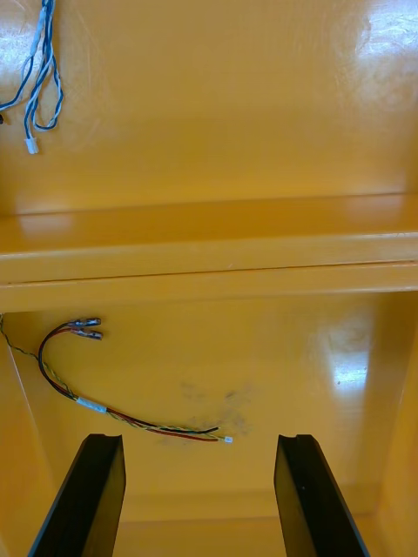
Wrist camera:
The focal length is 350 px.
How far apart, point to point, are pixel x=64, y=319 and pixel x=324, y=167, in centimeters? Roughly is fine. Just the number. 20
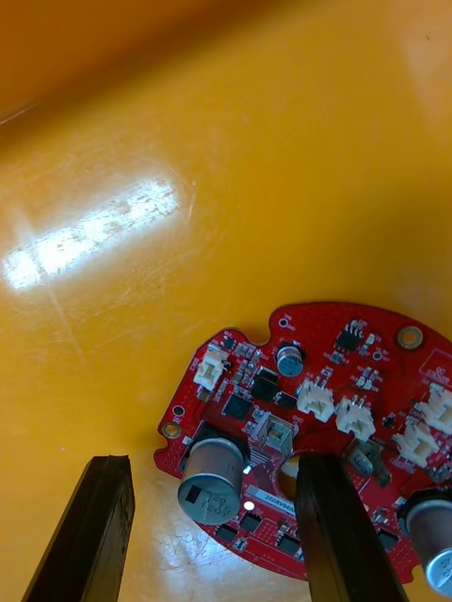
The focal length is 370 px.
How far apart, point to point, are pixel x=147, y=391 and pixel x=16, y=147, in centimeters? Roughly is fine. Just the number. 8
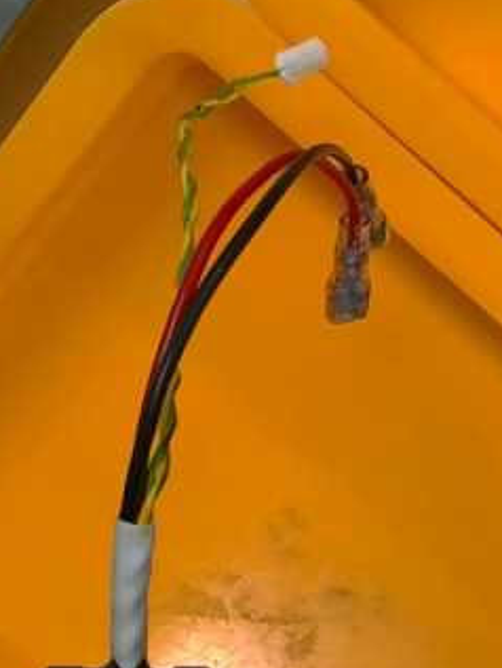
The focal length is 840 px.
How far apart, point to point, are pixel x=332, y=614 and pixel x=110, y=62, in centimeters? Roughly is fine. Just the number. 22
